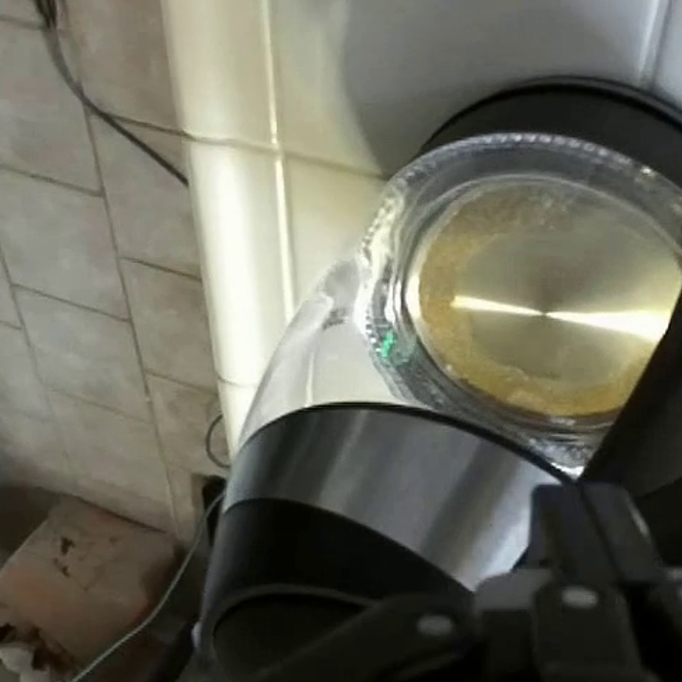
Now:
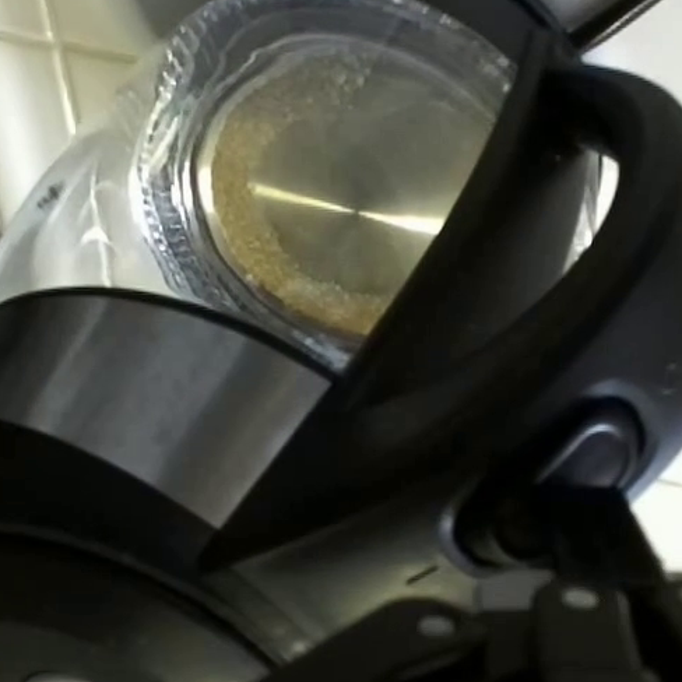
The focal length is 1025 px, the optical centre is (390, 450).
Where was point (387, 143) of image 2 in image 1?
[579, 259]
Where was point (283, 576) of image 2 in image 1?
hidden
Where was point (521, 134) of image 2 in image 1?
out of view
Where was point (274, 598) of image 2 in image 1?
hidden
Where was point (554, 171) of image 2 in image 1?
out of view
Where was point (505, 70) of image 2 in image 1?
out of view
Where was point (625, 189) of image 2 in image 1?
out of view
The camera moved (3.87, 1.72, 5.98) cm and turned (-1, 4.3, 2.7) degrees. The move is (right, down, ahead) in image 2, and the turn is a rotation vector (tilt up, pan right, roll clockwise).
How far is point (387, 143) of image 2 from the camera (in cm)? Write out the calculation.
Match in image 1: (579, 259)
Lens distortion: small
Corrected for the turn = (579, 259) rotated by (1, -4.3, -2.7) degrees = (491, 236)
Shift in x = 491 − 387 = 104 px
Pixels from centre = 491 − 390 = 101 px
Depth = (focal length × move right − pixels from centre × move ahead) ÷ shift = (1025 × 3.87 − 101 × 5.98) ÷ 104 = (3966.75 − 603.98) ÷ 104 = 3362.77 ÷ 104 = 32.3 cm
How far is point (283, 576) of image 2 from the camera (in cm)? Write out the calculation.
Match in image 1: hidden, so can't triangulate
Depth ≈ 18.9 cm
